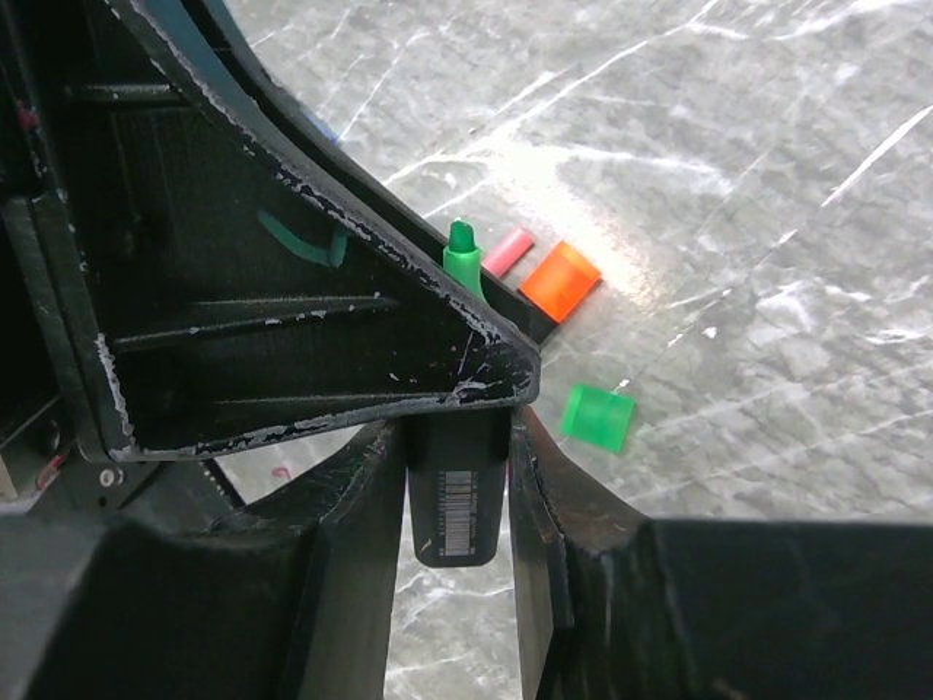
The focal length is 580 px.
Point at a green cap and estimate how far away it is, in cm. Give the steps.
Location: (598, 414)
Opposite edges: (566, 407), (626, 425)
Span in the image = √((626 − 566)² + (425 − 407)²) = 63 px
Physical span ≈ 2.9 cm
Depth = focal length × physical span / span in the image = 580 × 2.9 / 63 = 26.7 cm
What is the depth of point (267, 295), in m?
0.11
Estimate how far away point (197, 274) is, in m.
0.10
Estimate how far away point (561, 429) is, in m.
0.28
